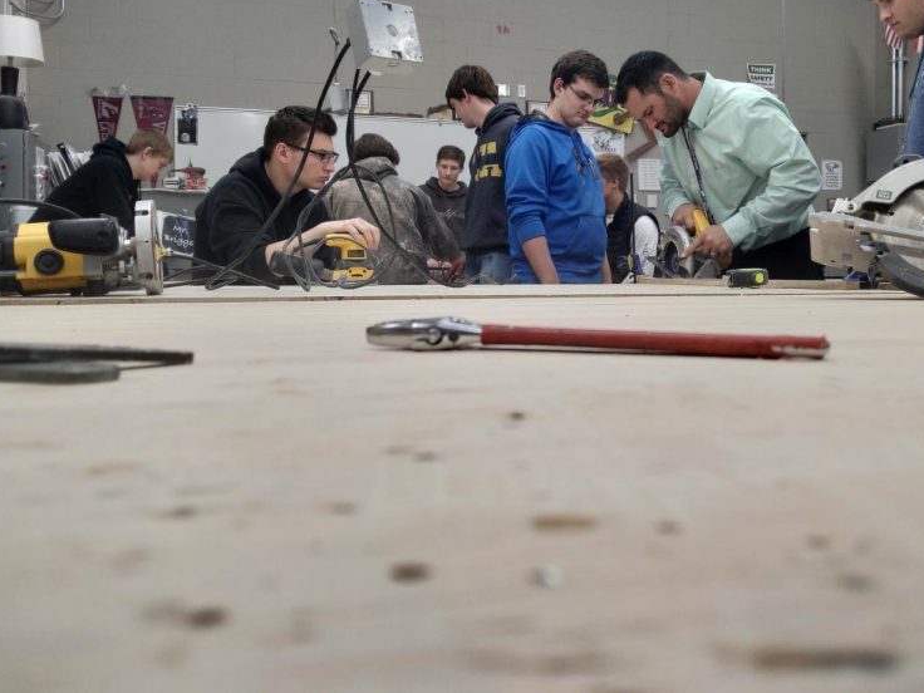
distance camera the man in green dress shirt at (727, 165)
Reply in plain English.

The man in green dress shirt at (727, 165) sits about 4.11 metres away.

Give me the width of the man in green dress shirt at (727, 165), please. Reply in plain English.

Approximately 0.49 metres.

